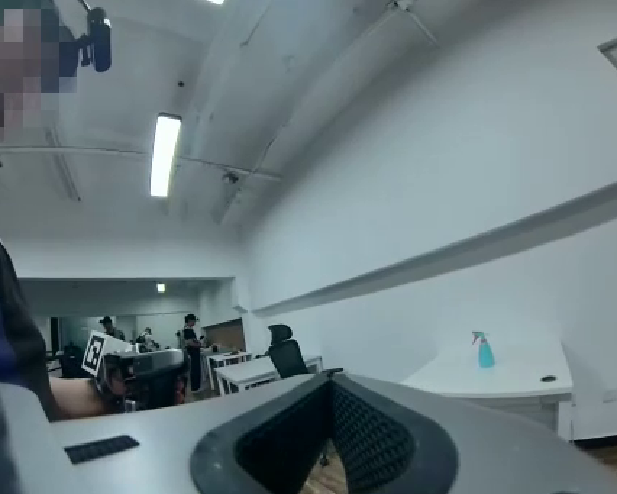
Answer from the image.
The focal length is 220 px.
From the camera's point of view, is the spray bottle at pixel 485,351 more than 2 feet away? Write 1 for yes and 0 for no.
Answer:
1
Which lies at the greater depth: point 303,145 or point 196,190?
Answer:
point 196,190
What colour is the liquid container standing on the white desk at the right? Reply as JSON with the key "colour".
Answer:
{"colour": "turquoise"}
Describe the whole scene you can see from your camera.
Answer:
I'm in a large indoor room with white walls, a pale ceiling and a bright rectangular ceiling light. There are white desks, a dark office chair and a spray bottle on the desk to the right, with the dark jaws of a gripper at the bottom of the view. A person whose face is blurred is partly visible at the left edge, and more people are in the background.
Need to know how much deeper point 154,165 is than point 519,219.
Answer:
approx. 3.7 feet
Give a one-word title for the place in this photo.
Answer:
Office
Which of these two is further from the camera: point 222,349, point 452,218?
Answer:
point 222,349
